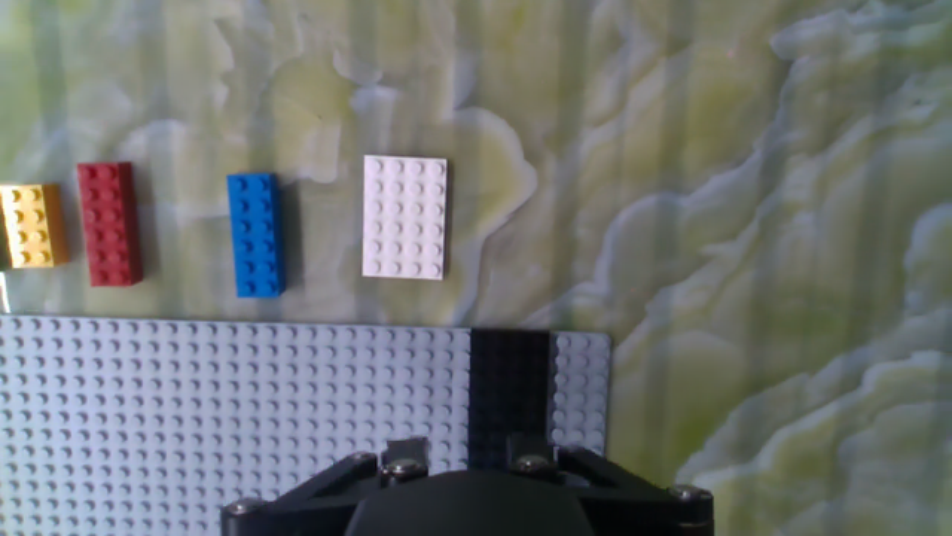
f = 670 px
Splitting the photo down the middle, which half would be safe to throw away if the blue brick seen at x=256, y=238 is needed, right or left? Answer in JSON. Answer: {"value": "right"}
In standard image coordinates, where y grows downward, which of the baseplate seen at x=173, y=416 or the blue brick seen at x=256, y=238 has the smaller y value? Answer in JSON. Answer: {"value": "the blue brick"}
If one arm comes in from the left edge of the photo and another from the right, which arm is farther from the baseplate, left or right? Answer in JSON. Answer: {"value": "right"}
